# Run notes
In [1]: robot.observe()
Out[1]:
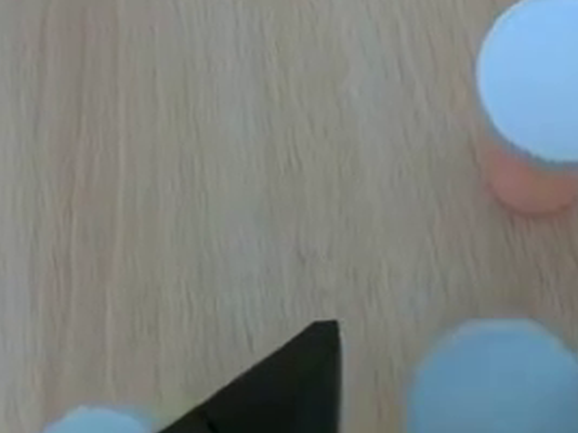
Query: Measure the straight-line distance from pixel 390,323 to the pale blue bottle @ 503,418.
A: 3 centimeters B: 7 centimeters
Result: B
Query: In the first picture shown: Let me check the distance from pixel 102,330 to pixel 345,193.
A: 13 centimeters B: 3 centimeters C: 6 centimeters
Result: C
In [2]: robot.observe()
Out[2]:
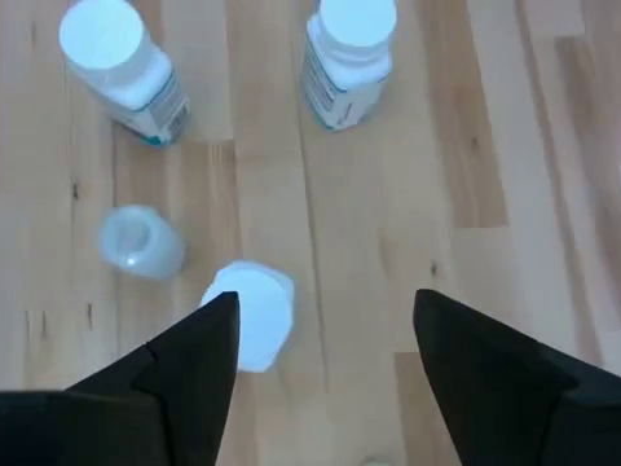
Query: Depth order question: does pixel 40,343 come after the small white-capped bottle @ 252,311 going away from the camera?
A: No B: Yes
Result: B
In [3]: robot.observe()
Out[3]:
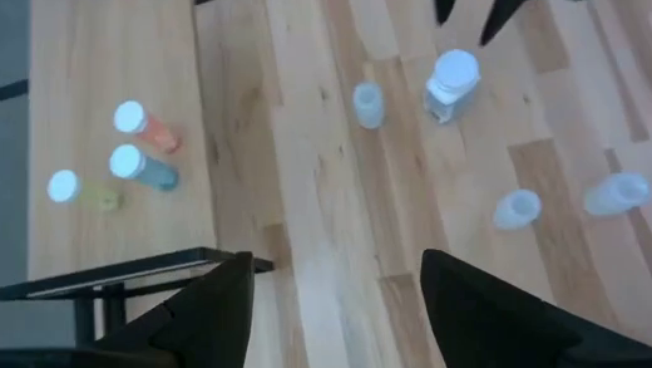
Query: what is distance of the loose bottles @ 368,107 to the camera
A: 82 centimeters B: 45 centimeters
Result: B
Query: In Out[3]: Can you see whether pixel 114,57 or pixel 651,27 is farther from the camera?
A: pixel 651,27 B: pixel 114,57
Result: A
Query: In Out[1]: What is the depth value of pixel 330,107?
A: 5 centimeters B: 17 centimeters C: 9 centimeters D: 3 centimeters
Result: B
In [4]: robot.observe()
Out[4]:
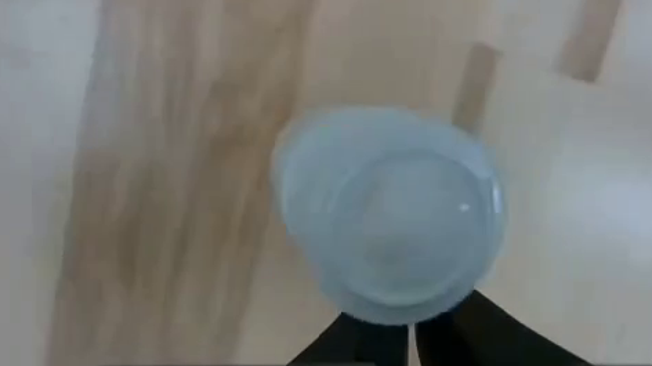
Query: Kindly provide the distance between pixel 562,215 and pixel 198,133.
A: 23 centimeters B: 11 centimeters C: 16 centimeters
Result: B
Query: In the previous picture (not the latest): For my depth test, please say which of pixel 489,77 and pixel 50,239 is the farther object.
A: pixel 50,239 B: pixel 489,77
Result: B
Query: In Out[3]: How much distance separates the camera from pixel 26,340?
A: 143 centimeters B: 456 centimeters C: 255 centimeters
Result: A
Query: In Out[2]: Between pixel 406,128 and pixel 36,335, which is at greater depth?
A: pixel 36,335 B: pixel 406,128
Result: B
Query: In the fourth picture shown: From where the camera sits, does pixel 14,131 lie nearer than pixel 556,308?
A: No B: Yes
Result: B
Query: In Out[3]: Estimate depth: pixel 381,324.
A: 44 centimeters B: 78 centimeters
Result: A
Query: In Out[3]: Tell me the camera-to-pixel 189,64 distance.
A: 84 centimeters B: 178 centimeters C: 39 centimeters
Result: C
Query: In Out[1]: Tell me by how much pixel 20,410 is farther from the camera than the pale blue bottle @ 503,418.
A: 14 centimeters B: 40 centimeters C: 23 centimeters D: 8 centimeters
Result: D
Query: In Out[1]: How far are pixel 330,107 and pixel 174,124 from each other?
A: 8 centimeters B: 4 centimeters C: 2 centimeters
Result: B
